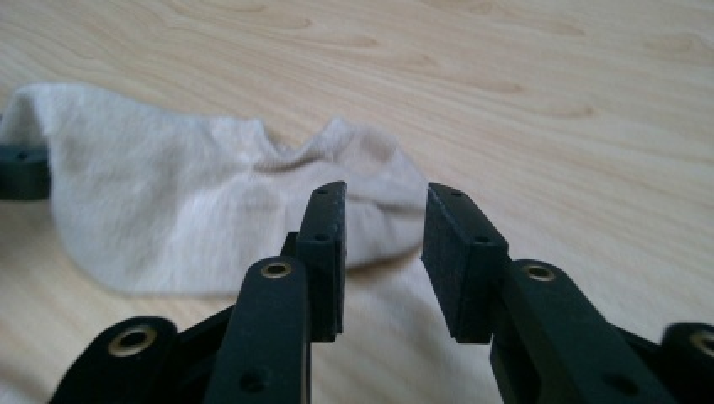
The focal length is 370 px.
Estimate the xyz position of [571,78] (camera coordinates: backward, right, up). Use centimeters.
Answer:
(-17.8, 10.5, 6.0)

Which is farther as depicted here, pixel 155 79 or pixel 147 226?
pixel 155 79

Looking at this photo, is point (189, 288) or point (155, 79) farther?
point (155, 79)

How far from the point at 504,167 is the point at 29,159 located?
6.85 inches

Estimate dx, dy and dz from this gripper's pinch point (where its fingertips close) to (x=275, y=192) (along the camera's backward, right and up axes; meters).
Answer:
(-0.023, -0.039, 0.010)

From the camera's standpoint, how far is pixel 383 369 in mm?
115

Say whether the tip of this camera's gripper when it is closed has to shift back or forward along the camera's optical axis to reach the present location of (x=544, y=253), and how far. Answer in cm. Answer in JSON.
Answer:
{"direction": "forward", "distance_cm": 1.8}

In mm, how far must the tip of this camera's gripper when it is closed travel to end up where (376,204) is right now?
19

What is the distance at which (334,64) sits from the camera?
0.204 metres

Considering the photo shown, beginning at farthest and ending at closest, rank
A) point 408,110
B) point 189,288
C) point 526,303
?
point 408,110 > point 189,288 > point 526,303

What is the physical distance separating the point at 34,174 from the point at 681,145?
0.247 m

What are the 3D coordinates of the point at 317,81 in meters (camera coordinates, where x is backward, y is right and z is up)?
(-0.197, -0.021, 0.065)

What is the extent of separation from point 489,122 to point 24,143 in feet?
0.601

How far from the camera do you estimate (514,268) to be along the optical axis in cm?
6.9

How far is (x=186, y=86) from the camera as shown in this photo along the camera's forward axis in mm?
208

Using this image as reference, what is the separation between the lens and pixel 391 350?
0.386 ft

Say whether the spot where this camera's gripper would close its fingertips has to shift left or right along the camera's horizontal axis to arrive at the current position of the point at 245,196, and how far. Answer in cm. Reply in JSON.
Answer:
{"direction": "left", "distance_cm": 4.9}

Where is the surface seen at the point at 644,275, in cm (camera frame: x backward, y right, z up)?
(-12.2, 9.7, -2.5)

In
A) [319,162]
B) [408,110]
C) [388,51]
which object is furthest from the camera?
[388,51]

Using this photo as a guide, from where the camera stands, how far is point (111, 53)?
0.238 metres

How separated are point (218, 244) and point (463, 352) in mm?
89

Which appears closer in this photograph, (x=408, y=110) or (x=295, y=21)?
(x=408, y=110)

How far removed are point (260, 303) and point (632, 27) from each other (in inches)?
9.35

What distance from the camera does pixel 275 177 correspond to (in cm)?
14.3

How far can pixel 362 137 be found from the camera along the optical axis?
0.539 feet

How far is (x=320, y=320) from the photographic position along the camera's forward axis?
2.91 inches

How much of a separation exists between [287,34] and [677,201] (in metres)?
0.213
